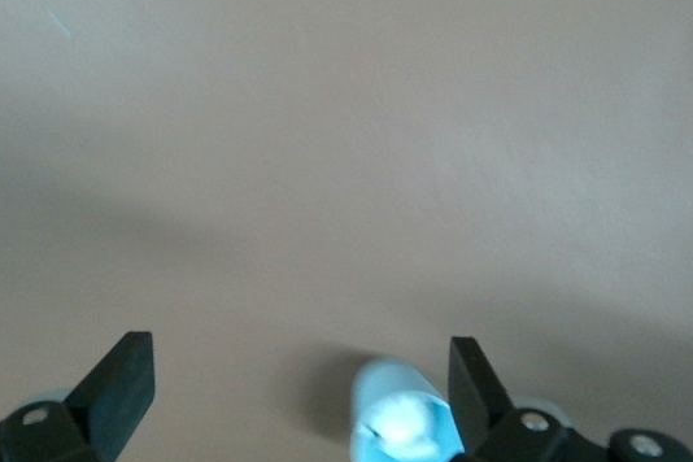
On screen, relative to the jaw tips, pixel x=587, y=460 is lower.
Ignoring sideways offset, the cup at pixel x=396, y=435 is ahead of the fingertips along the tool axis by 19.8 cm.
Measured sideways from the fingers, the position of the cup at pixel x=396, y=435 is 5.7 cm right.
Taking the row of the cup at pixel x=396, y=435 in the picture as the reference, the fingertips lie above it.
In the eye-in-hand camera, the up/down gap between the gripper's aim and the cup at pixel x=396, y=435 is 15.2 cm down.
